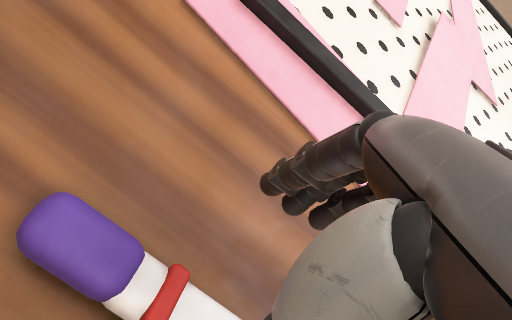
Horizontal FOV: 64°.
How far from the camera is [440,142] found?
0.280ft

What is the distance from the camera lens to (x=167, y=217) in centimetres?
21.6

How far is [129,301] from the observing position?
16.7 centimetres

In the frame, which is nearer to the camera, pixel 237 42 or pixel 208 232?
pixel 208 232

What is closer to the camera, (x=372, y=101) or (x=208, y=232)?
(x=208, y=232)

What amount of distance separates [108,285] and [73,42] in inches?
5.61

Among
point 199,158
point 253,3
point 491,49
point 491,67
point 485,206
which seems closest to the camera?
point 485,206

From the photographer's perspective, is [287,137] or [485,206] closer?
[485,206]

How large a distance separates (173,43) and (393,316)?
24.9 centimetres

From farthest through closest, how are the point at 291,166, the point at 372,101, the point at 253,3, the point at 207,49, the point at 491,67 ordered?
the point at 491,67 → the point at 372,101 → the point at 253,3 → the point at 207,49 → the point at 291,166

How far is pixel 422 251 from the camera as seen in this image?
0.071 meters

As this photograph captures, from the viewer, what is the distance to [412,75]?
1.667 ft

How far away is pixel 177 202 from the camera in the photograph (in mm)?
224

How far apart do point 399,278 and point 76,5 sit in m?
0.246

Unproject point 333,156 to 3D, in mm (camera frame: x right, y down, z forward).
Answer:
(25, -1, 132)

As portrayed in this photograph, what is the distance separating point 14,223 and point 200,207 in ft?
0.301

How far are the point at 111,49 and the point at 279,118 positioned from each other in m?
0.129

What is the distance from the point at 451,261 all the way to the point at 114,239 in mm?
138

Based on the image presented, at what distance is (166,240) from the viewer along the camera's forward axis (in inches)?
8.24

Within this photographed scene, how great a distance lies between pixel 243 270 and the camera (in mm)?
229

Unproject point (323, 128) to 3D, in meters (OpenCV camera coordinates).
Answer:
(0.055, -0.026, 0.336)

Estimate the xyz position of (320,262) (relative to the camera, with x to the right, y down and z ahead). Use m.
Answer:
(0.012, 0.020, 0.080)

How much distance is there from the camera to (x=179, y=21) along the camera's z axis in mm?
297
